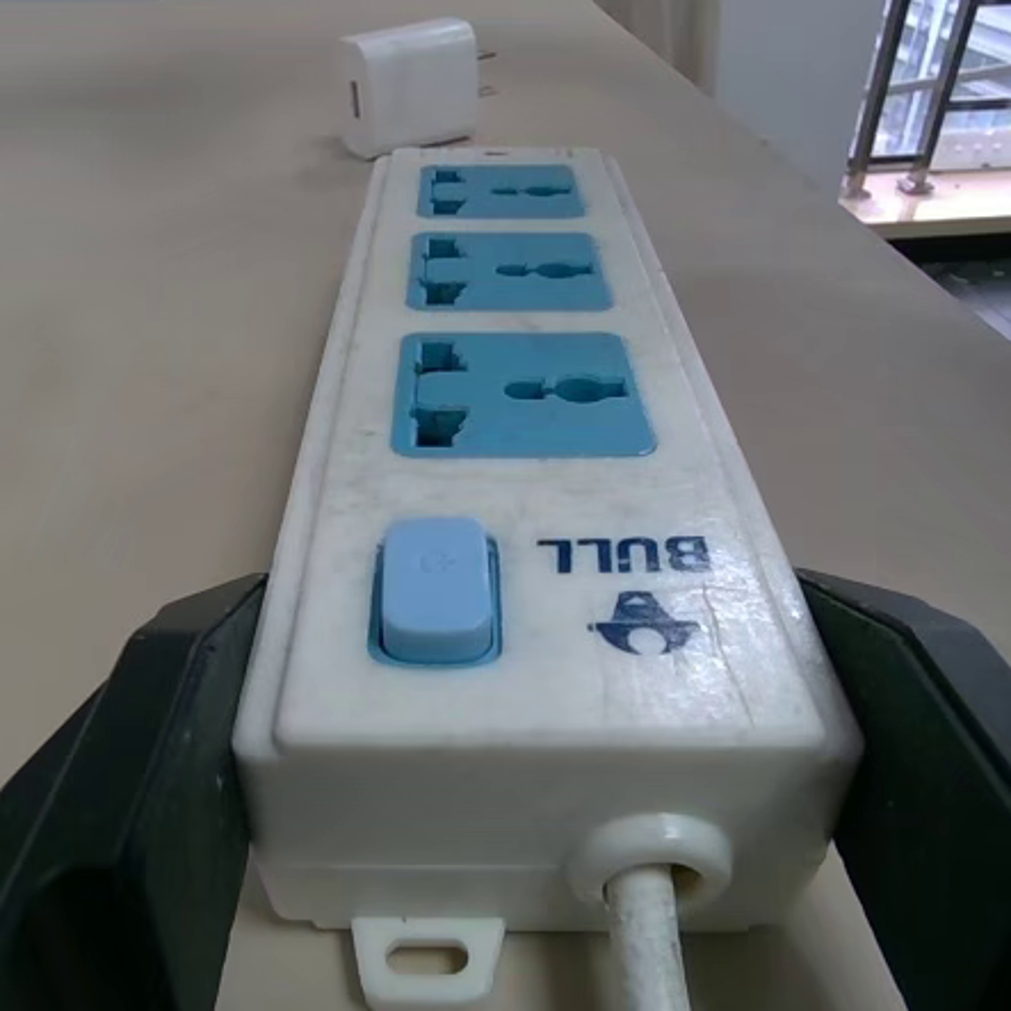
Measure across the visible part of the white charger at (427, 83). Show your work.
Actual span ~ 4.4 cm
Edges: (347, 99), (477, 74)
Span in pixels = sqrt((477 - 347)**2 + (99 - 74)**2) = 132 px
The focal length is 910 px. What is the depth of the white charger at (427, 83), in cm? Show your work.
Distance from the camera = focal length * actual span / span in pixels = 910 * 4.4 / 132 = 30.3 cm
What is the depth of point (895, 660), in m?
0.075
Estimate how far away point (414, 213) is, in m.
0.177
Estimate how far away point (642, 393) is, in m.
0.122
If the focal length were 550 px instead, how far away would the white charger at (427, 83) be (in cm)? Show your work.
Distance from the camera = focal length * actual span / span in pixels = 550 * 4.4 / 132 = 18.3 cm
